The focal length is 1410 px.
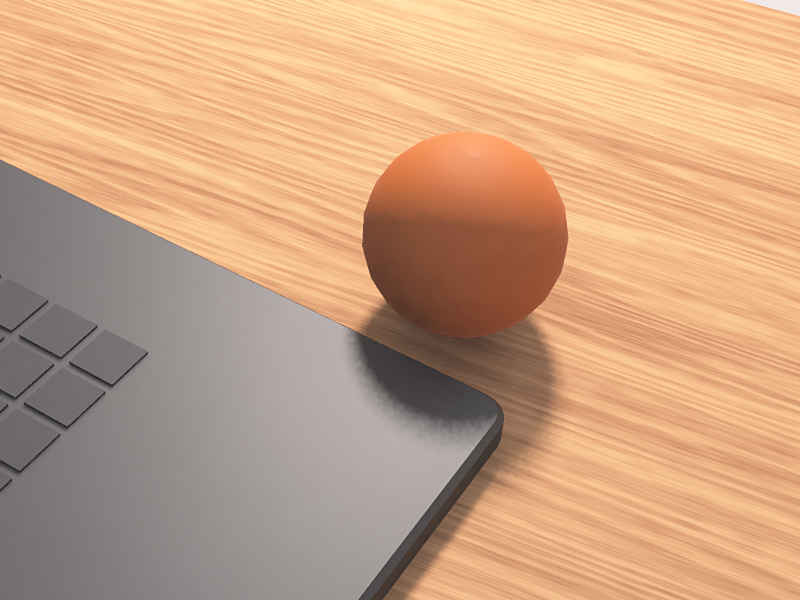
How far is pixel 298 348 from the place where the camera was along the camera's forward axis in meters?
0.418

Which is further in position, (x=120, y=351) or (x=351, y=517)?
(x=120, y=351)

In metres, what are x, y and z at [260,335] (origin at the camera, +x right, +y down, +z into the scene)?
(-0.042, 0.011, 0.421)

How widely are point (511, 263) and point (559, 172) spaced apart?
111 mm

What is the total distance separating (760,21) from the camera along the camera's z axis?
58.5 centimetres

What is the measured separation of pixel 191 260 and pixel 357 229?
0.204 feet

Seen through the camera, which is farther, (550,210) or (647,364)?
(647,364)

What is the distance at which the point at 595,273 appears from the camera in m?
0.467

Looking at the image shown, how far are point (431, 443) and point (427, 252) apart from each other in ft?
0.178

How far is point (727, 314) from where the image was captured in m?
0.457

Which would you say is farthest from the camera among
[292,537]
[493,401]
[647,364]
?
[647,364]

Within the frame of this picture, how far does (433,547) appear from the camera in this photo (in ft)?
1.259

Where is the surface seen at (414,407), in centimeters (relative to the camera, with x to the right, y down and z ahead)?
(0.4, 3.1, 40.4)

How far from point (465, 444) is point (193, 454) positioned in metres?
0.075

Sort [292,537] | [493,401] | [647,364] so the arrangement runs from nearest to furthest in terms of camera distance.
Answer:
1. [292,537]
2. [493,401]
3. [647,364]

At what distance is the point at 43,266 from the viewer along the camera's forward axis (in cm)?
43.7

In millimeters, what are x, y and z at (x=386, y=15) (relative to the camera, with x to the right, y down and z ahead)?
(-5, -115, 572)

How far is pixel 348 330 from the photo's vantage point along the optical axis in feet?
1.393

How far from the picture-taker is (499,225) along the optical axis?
1.310ft

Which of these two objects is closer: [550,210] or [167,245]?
[550,210]

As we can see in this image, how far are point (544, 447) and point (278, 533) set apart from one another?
8.7 centimetres

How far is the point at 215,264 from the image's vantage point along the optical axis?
0.442m

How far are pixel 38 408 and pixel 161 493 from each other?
0.152 feet
